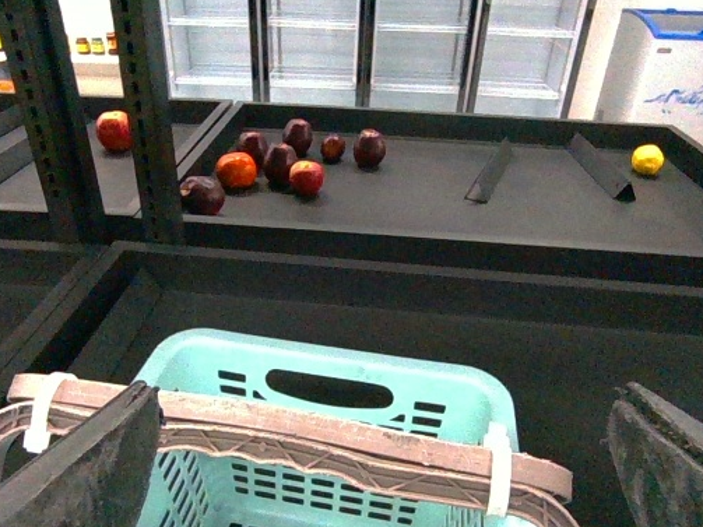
From the camera's viewpoint, the farther of the point at (x=276, y=435) and the point at (x=59, y=189) is the point at (x=59, y=189).
From the camera's viewpoint, the farther of the point at (x=338, y=211) and the point at (x=626, y=162) is the point at (x=626, y=162).
From the camera's viewpoint, the farther of the point at (x=87, y=269) and the point at (x=392, y=474) is the point at (x=87, y=269).
In this image, the depth of the point at (x=147, y=329) is roughly 0.775 m.
